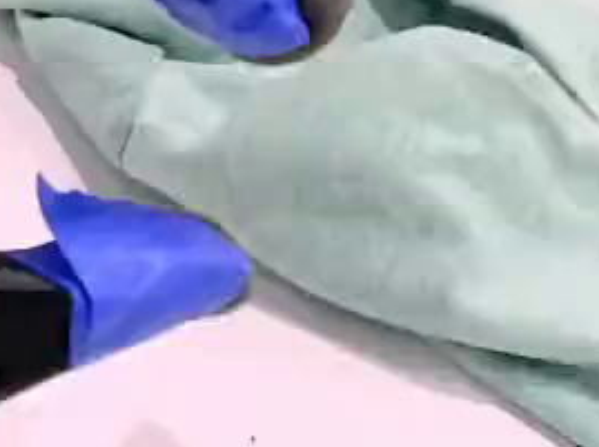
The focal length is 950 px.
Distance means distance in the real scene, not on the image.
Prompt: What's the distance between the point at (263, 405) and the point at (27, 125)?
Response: approximately 9.5 centimeters

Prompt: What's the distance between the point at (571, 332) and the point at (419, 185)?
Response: approximately 3.8 centimeters

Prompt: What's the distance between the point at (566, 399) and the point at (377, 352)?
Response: approximately 3.4 centimeters

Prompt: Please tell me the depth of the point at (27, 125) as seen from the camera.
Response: approximately 21.6 centimeters

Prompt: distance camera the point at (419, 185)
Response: approximately 16.8 centimeters

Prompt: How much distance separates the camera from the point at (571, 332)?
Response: approximately 15.9 centimeters

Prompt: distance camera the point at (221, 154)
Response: approximately 18.2 centimeters

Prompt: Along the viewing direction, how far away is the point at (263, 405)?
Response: approximately 16.3 centimeters

